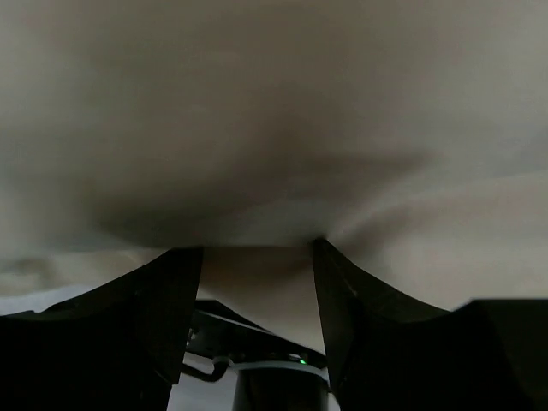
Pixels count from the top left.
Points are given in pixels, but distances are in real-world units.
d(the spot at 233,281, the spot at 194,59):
0.104 meters
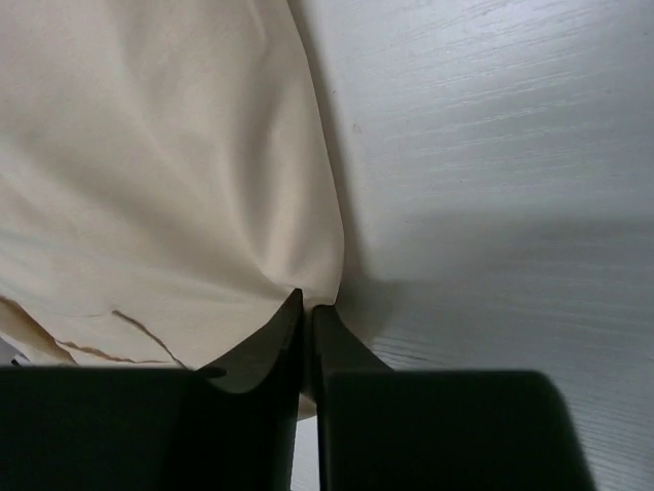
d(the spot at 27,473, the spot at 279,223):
0.096 meters
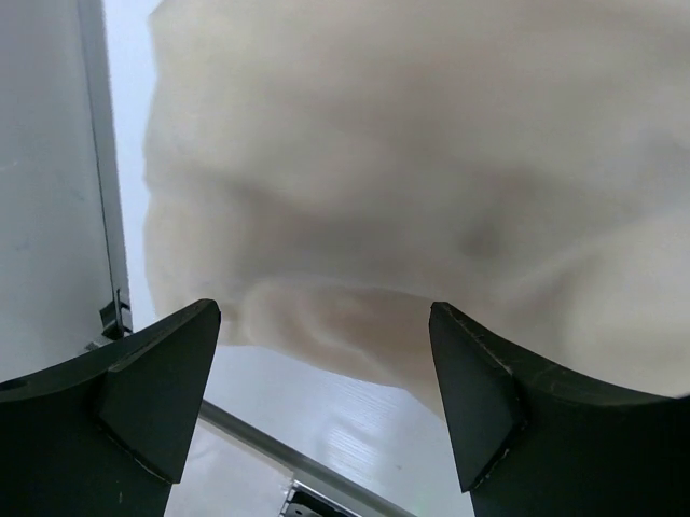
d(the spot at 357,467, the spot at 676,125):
0.266 meters
